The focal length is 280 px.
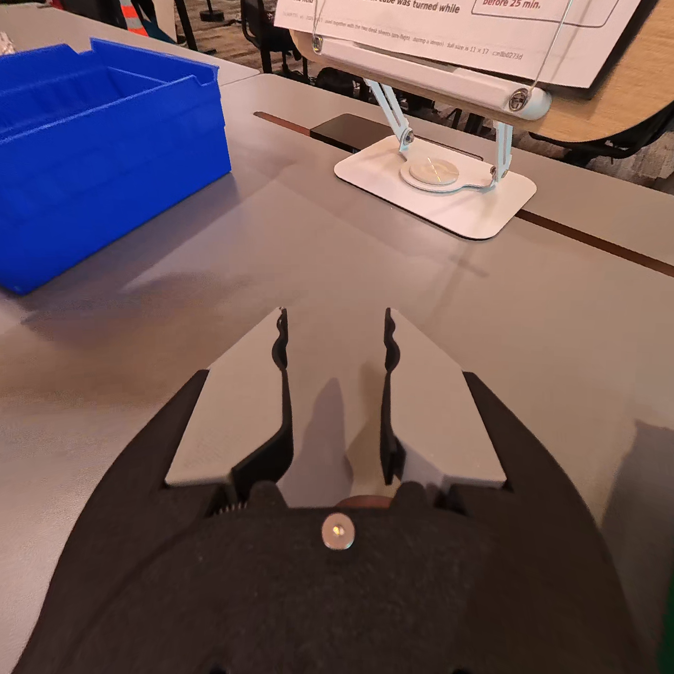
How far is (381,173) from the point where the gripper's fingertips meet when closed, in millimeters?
302

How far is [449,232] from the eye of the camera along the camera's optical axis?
310 mm

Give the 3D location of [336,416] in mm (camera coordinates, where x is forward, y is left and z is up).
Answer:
(193, 0, -55)

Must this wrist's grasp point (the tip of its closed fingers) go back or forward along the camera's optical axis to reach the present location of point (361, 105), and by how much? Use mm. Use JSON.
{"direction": "forward", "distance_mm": 367}

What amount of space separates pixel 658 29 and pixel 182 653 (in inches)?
12.05

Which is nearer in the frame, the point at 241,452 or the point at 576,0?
the point at 241,452

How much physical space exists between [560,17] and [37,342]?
422mm

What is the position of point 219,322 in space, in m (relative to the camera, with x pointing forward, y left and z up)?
(0.236, 0.098, 0.012)

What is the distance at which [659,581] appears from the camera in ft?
0.481

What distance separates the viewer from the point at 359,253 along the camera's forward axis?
28.8 cm

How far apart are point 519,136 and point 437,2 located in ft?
9.108

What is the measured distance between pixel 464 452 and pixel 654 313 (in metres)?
0.312

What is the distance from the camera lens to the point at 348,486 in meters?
0.170

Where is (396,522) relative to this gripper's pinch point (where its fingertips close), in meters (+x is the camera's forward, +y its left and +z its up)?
(-0.102, -0.011, -0.048)

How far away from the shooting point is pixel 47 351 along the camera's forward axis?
0.218m

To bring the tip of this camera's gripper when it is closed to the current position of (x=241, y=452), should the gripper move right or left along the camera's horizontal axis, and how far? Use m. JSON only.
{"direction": "left", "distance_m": 0.022}

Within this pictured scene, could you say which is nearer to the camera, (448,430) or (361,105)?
(448,430)

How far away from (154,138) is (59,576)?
34.8 centimetres

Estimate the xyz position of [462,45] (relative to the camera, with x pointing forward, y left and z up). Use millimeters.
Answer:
(201, -89, 207)

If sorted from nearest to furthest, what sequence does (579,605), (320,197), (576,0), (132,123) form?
(579,605) < (576,0) < (132,123) < (320,197)

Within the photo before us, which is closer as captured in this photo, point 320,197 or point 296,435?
point 296,435

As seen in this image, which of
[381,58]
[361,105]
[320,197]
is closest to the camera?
[381,58]

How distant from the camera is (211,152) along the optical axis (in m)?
0.334

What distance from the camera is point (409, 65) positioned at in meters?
0.217

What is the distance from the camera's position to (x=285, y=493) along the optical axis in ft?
0.549

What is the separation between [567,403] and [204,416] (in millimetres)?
237

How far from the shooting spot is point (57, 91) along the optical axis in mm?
335
